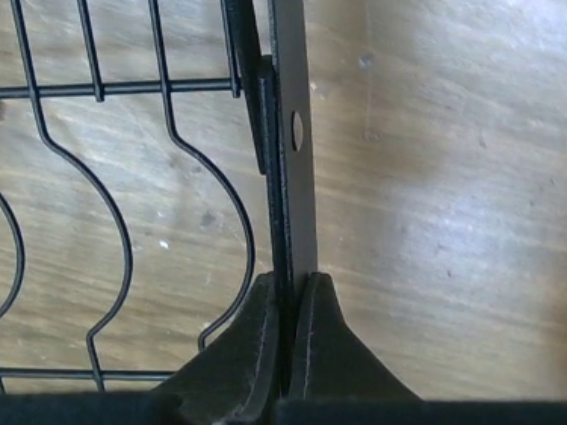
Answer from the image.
**Compute the depth of the spot at x=170, y=319 in camera coordinates.**
The depth is 8.2 inches.

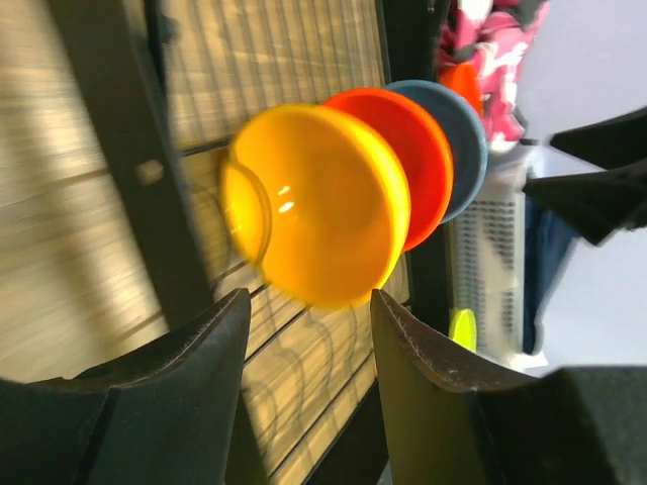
**Compute the depth of the spot at x=122, y=463 in camera coordinates.**
The depth is 2.4 inches.

